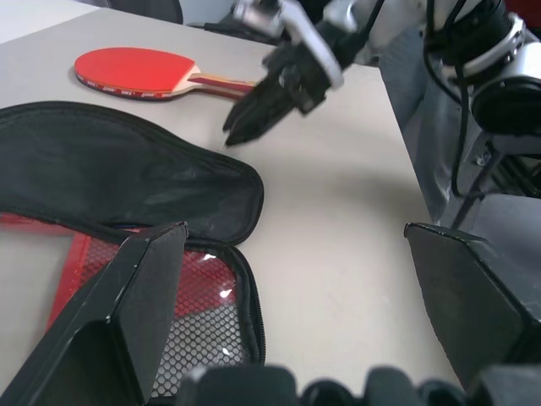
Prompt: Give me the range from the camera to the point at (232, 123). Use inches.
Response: ~13.6 in

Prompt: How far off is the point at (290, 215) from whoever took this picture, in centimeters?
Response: ~32.7 cm

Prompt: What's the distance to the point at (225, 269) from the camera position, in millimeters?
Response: ~257 mm

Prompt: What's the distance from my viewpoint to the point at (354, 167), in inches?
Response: ~16.3 in

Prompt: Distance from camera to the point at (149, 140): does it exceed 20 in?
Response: no

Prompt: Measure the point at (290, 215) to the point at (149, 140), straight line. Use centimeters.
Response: ~17.1 cm

